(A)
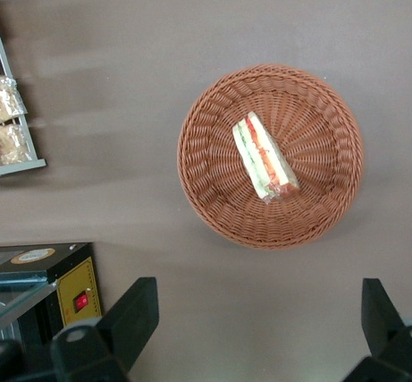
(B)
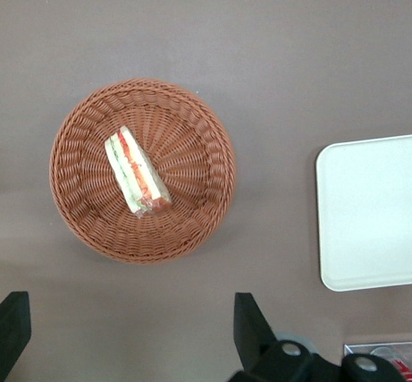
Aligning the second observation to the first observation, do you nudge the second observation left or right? right
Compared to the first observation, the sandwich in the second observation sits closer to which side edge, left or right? left
